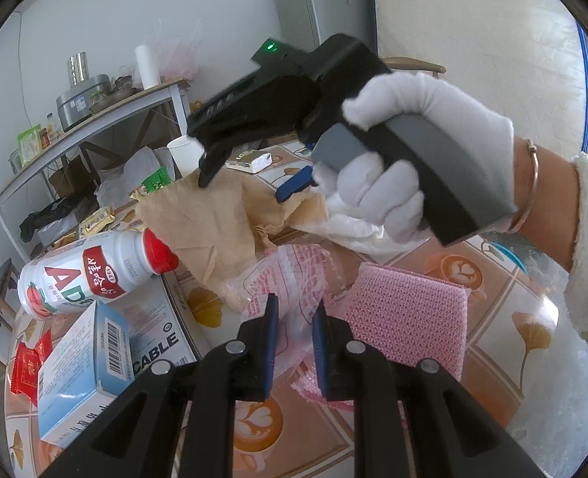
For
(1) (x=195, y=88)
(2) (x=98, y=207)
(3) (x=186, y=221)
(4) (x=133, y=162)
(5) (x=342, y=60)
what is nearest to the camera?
(5) (x=342, y=60)

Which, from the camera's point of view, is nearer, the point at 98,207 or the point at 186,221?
the point at 186,221

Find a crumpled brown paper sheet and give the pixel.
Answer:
[216, 223]

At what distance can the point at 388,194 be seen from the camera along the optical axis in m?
0.10

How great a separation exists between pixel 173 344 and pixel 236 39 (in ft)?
7.34

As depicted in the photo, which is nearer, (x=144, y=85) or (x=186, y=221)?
(x=186, y=221)

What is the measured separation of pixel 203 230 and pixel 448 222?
15.7cm

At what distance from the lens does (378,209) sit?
0.358 feet

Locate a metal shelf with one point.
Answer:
[78,124]

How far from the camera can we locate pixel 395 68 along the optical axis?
857mm

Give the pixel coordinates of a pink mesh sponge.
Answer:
(405, 317)

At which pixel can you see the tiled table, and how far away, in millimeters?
[487,278], 163 millimeters

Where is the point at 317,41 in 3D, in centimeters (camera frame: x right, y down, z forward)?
(16.6, -135.8, 125.4)

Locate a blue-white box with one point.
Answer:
(78,372)

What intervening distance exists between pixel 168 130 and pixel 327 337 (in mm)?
1822

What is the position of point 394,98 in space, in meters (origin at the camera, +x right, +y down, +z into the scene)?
(0.046, -0.065, 0.091)

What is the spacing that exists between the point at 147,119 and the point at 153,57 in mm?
1000

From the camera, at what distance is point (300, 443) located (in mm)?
99

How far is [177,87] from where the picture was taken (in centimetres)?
65.0

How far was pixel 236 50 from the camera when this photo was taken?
5.038ft

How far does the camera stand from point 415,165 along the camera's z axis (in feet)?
0.32

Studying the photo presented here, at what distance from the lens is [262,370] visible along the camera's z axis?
70 millimetres
